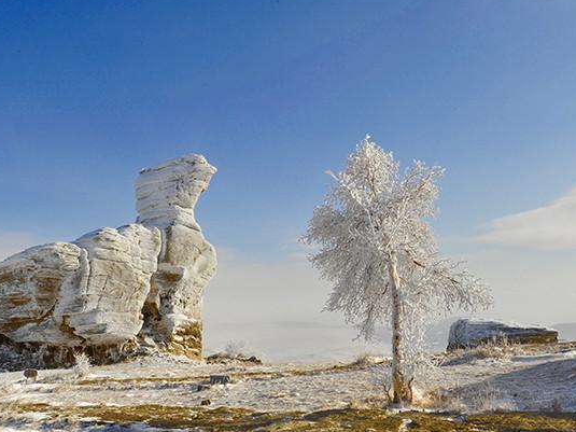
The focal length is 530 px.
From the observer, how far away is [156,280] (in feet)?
114

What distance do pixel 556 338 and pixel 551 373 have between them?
618 inches

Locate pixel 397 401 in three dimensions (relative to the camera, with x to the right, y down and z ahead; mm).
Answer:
(2698, 4571, 13021)

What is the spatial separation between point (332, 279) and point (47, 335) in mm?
18648

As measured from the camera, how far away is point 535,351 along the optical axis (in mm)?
23621

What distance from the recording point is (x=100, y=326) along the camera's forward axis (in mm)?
28253

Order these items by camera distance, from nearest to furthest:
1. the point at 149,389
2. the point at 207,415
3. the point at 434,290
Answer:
the point at 207,415 → the point at 434,290 → the point at 149,389

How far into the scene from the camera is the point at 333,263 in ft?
48.8

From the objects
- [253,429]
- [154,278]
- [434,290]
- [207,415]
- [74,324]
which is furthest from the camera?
[154,278]

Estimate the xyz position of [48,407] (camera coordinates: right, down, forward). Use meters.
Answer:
(-5.95, 4.77, 13.02)

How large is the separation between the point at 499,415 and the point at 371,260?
198 inches

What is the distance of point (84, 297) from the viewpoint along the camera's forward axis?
27715 millimetres

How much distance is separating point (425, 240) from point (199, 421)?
25.2ft

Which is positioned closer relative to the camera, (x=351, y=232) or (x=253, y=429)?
(x=253, y=429)

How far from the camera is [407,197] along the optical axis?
1389cm

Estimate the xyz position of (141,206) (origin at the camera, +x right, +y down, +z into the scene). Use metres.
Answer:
(-10.63, -0.68, 38.18)

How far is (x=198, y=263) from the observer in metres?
37.1

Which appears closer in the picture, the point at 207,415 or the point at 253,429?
the point at 253,429

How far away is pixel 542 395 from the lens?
43.6 ft

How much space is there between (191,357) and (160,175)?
13203 mm

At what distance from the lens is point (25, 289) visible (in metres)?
26.8

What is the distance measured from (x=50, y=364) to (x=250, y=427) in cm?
2195

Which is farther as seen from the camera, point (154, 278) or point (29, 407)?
point (154, 278)
